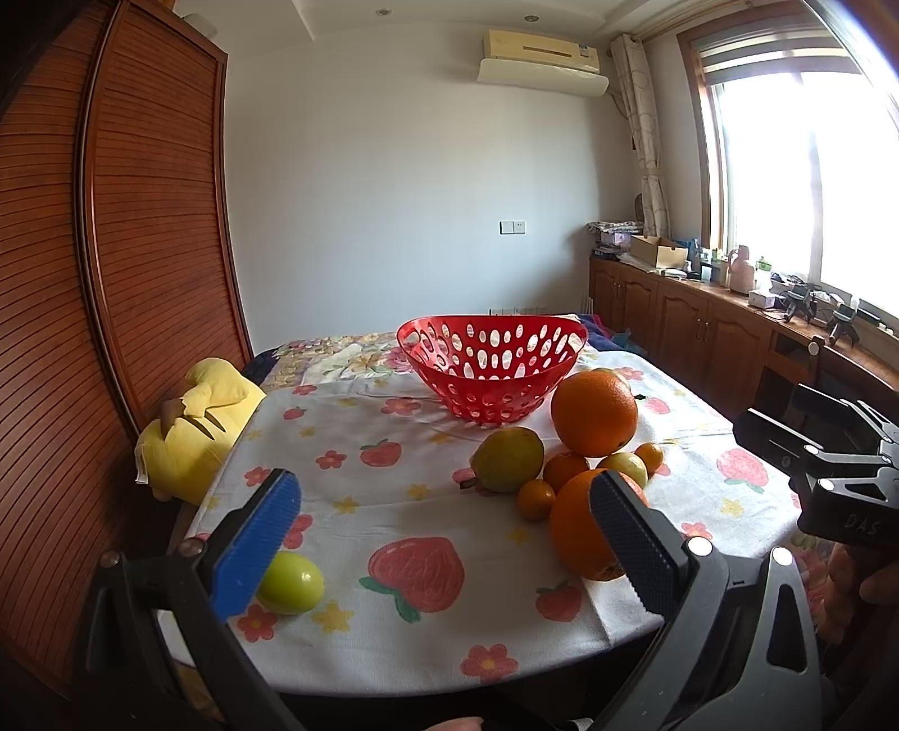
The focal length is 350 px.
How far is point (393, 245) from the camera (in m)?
2.069
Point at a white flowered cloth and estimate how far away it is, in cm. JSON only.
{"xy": [448, 592], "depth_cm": 22.2}
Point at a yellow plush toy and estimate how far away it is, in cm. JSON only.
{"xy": [182, 447], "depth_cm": 47.2}
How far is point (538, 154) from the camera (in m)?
1.902
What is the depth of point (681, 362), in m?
1.463
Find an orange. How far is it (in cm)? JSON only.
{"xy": [594, 407], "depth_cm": 27.8}
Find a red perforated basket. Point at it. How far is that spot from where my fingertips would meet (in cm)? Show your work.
Where the fingertips would meet: at (445, 463), depth ≈ 13.1 cm
Red perforated basket: at (491, 369), depth ≈ 53.9 cm
Forward = object depth - fingertip depth = 53.9 - 13.1 = 40.8 cm
Right of the fingertips ≈ 7.1 cm
Down from the fingertips ≈ -4.2 cm
Total distance = sqrt(forward^2 + right^2 + down^2) = sqrt(40.8^2 + 7.1^2 + (-4.2)^2) = 41.6 cm
